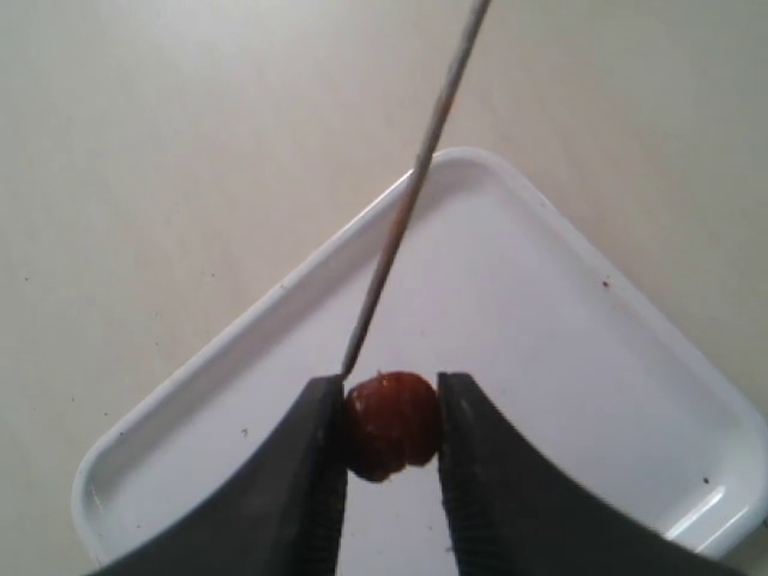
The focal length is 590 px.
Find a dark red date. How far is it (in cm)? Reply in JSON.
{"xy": [390, 408], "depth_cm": 10.9}
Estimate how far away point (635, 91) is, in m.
0.264
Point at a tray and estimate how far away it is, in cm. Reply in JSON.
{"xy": [499, 294], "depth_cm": 25.9}
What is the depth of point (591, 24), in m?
0.274
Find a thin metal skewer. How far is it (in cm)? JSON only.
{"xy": [444, 102], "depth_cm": 28.2}
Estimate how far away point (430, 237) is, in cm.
27.0
